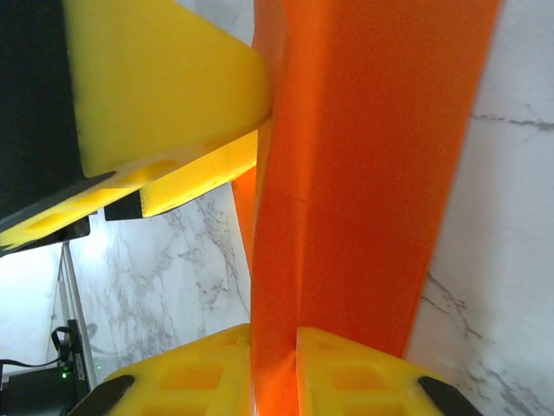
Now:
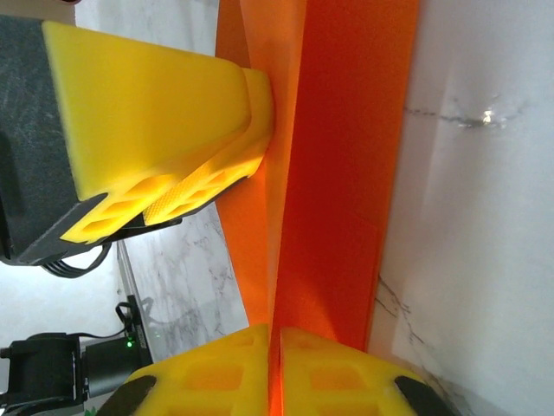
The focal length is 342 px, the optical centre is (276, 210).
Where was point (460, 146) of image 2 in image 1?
[532, 147]
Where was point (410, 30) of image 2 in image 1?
[481, 46]
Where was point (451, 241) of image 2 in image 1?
[518, 234]
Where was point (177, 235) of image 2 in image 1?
[154, 248]
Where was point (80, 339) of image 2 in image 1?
[4, 367]
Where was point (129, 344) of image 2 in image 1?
[64, 375]
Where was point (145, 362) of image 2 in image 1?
[82, 397]
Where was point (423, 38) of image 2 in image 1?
[494, 53]
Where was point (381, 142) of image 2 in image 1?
[443, 144]
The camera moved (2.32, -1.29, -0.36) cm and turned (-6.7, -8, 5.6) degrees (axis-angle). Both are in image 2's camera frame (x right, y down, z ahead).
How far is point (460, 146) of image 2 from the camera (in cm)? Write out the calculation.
Match in image 1: (532, 147)
Lens distortion: small
Corrected for the turn = (532, 147) rotated by (6.7, 8, -5.6) degrees = (616, 61)
Shift in x = 616 − 460 = 156 px
Pixels from centre = 616 − 276 = 340 px
Depth = (focal length × move right − pixels from centre × move ahead) / shift = (342 × 2.32 − 340 × (-0.36)) / 156 = (793.44 − (-122.4)) / 156 = 915.84 / 156 = 5.9 cm
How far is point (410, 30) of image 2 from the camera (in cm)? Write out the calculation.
Match in image 1: (481, 46)
Lens distortion: small
Corrected for the turn = (481, 46) rotated by (6.7, 8, -5.6) degrees = (549, -53)
Shift in x = 549 − 410 = 139 px
Pixels from centre = 549 − 276 = 273 px
Depth = (focal length × move right − pixels from centre × move ahead) / shift = (342 × 2.32 − 273 × (-0.36)) / 139 = (793.44 − (-98.28)) / 139 = 891.72 / 139 = 6.4 cm
